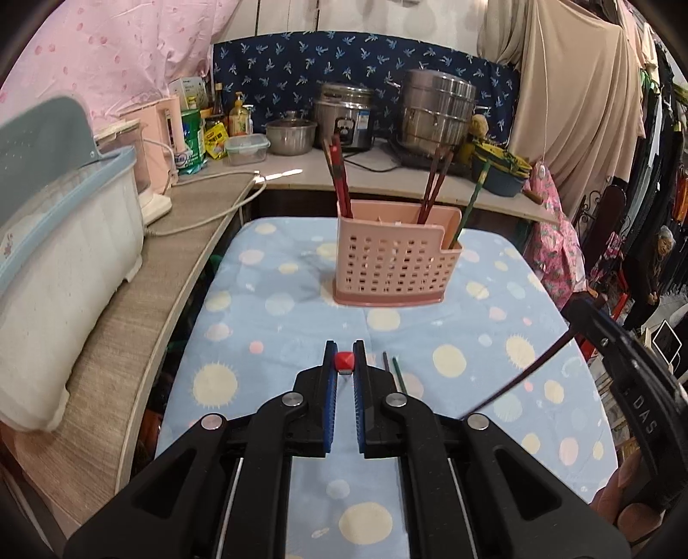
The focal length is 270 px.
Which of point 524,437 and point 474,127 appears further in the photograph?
point 474,127

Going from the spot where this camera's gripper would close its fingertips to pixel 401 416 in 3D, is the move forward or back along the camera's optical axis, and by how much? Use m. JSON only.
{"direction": "back", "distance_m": 0.063}

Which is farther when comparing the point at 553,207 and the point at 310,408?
the point at 553,207

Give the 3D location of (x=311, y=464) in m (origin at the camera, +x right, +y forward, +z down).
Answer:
(-0.036, 0.234, 0.202)

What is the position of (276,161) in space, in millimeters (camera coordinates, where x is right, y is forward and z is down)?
(-228, 799, -389)

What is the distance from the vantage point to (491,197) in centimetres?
78.6

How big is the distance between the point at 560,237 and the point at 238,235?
47.33 inches

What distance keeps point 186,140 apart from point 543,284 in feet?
4.834

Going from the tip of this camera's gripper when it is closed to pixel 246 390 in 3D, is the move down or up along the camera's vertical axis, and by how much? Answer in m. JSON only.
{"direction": "down", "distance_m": 0.104}

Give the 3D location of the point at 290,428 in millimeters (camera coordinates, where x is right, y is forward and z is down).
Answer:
(-16, 68, 44)

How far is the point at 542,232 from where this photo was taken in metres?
0.856

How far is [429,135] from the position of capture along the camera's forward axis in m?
0.783

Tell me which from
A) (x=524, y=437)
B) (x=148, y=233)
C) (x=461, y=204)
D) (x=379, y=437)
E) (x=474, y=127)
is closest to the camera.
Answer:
(x=379, y=437)

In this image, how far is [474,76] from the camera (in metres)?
0.869

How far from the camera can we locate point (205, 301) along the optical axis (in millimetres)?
395

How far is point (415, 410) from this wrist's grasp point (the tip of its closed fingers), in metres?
0.065

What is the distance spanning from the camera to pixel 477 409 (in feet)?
0.923

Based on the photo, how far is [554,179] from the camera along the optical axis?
104.8 centimetres

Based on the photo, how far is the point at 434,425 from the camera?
6.2cm

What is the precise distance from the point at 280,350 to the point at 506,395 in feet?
1.074

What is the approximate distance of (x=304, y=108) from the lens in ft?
3.381

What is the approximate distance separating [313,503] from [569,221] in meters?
1.386

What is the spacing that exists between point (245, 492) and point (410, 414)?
0.049 m

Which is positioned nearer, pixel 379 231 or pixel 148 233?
pixel 379 231

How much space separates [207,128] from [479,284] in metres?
1.034

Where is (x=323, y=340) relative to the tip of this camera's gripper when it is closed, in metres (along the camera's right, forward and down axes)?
(-0.030, 0.228, 0.051)

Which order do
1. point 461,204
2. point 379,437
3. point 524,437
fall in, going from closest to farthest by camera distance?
point 379,437 → point 524,437 → point 461,204
